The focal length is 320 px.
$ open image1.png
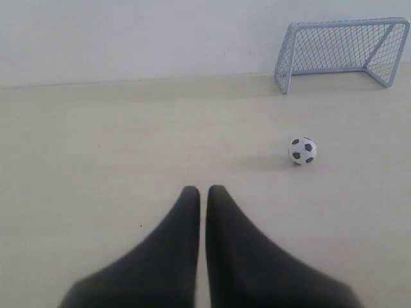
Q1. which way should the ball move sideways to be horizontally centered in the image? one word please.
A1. Left.

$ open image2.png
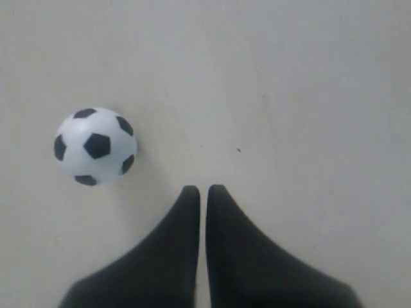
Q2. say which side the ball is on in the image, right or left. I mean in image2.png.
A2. Left.

